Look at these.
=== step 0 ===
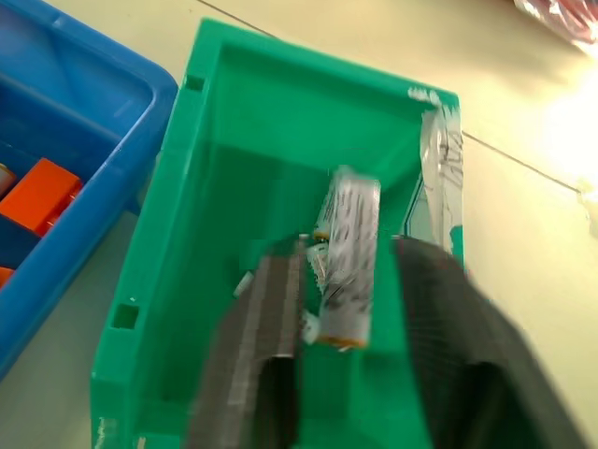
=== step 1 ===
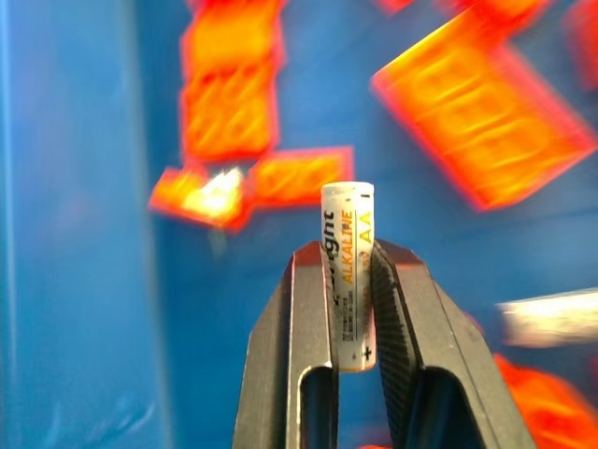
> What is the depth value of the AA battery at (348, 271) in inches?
Seen from the camera, the AA battery at (348, 271) lies at a depth of 3.6 in.
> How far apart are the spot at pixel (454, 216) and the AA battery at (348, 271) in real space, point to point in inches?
Measured in 3D, the distance from the spot at pixel (454, 216) to the AA battery at (348, 271) is 2.6 in.
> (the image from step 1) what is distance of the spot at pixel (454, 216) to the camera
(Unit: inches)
The image puts the spot at pixel (454, 216) at a depth of 5.4 in.
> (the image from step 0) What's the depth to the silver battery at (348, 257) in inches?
Along the camera's viewing axis, the silver battery at (348, 257) is 6.1 in out.
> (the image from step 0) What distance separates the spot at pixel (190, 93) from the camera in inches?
In camera coordinates, the spot at pixel (190, 93) has a depth of 5.2 in.
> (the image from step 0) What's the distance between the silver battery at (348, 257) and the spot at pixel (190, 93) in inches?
The vector from the silver battery at (348, 257) to the spot at pixel (190, 93) has a length of 3.5 in.
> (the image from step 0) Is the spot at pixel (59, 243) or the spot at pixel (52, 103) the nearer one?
Of the spot at pixel (59, 243) and the spot at pixel (52, 103), the shallower in depth is the spot at pixel (59, 243).
